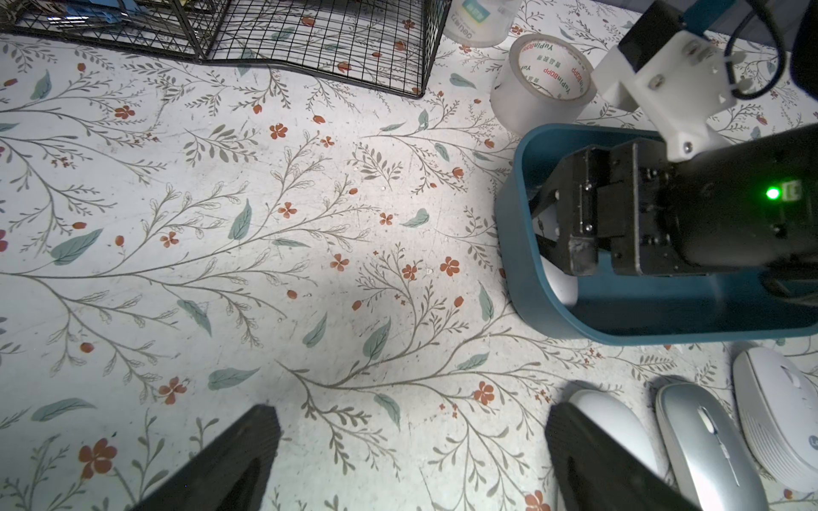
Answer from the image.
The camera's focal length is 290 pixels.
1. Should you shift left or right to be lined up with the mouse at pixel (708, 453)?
right
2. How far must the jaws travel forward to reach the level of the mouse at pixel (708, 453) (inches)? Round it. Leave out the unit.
2
